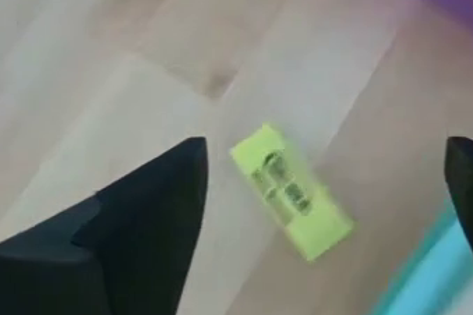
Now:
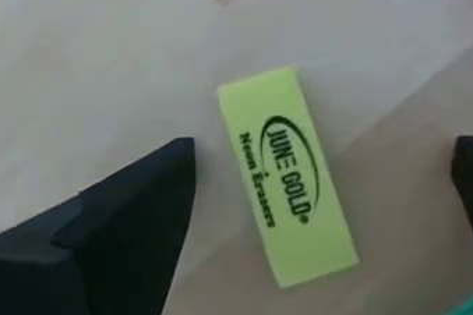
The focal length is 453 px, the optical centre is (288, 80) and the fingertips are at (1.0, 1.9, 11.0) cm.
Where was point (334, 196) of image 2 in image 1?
[320, 190]
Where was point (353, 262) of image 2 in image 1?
[348, 230]
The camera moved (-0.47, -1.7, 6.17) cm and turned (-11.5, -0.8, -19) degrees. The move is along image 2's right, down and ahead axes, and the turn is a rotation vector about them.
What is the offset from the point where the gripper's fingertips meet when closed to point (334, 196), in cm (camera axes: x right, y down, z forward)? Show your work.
Same point in image 1: (320, 190)
Lens distortion: small
With the camera's turn undone = (320, 190) rotated by (11.5, 0.8, 19) degrees = (303, 104)
Parallax in y = 104 - 196 = -92 px
Pixels from centre = 104 - 80 = 24 px
Depth = (focal length * move down - pixels from centre * move ahead) / parallax = (453 * (-1.7) - 24 * 6.17) / (-92) = (-770.1 - 148.08) / (-92) = -918.18 / (-92) = 10.0 cm
Right of the camera = (x - centre x) * depth / focal length = (334 - 288) * 10.0 / 453 = 1.0 cm
Down from the camera = (y - centre y) * depth / focal length = (196 - 80) * 10.0 / 453 = 2.6 cm
Offset = (right, down, depth) - fingertips = (1.0, 2.6, 10.0) - (1.0, 1.9, 11.0) = (0.0, 0.7, -1.0) cm
Is that point where the fingertips would close? yes
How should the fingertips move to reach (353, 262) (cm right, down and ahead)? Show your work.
Same point in image 1: (348, 230)
Lens distortion: small
With the camera's turn undone = (348, 230) rotated by (11.5, 0.8, 19) degrees = (316, 147)
Parallax in y = 147 - 262 = -115 px
Pixels from centre = 147 - 80 = 67 px
Depth = (focal length * move down - pixels from centre * move ahead) / parallax = (453 * (-1.7) - 67 * 6.17) / (-115) = (-770.1 - 413.39) / (-115) = -1183.49 / (-115) = 10.3 cm
Right of the camera = (x - centre x) * depth / focal length = (353 - 288) * 10.3 / 453 = 1.5 cm
Down from the camera = (y - centre y) * depth / focal length = (262 - 80) * 10.3 / 453 = 4.1 cm
Offset = (right, down, depth) - fingertips = (1.5, 4.1, 10.3) - (1.0, 1.9, 11.0) = (0.5, 2.2, -0.7) cm
Is that point where the fingertips would close? no
